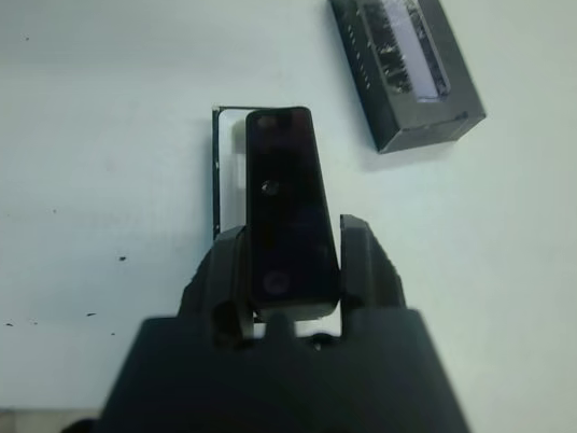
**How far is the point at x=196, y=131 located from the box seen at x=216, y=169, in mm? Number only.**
40

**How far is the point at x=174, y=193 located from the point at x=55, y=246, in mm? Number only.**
62

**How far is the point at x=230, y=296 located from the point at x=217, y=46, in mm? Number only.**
171

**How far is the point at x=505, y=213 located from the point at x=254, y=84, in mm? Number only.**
167

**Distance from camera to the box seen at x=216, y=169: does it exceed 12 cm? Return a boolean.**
true

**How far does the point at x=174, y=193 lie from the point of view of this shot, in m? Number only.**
0.170

